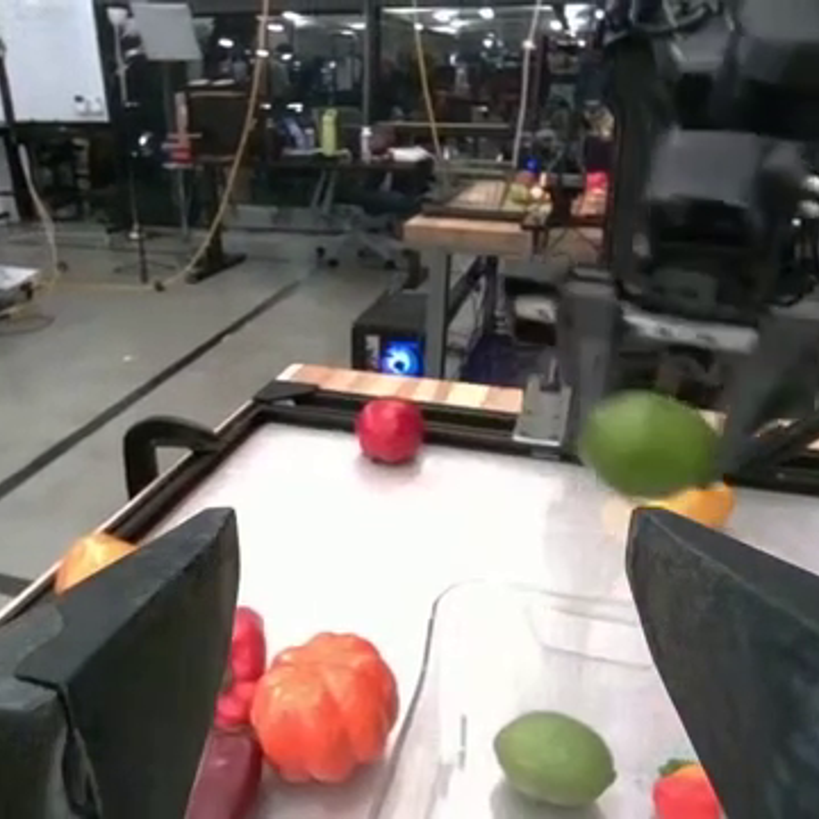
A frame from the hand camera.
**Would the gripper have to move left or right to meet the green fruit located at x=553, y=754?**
Right

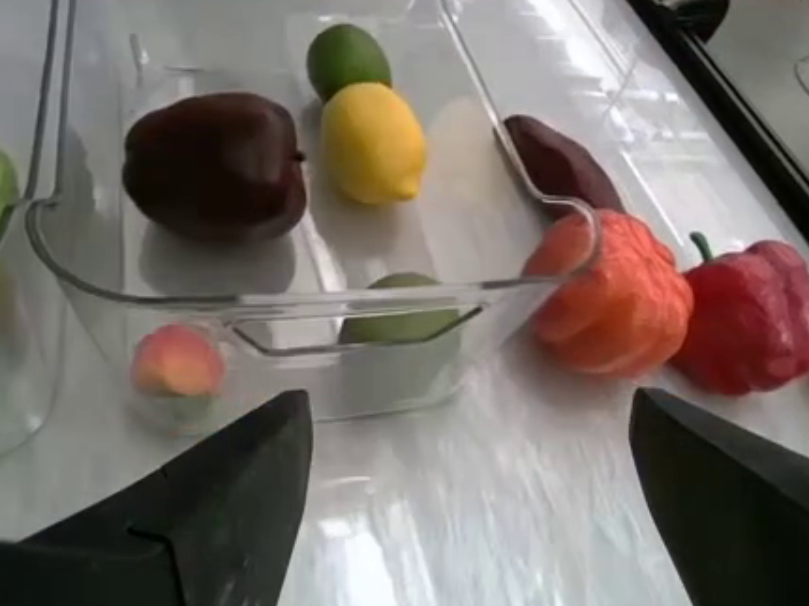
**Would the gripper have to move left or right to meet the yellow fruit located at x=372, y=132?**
Left

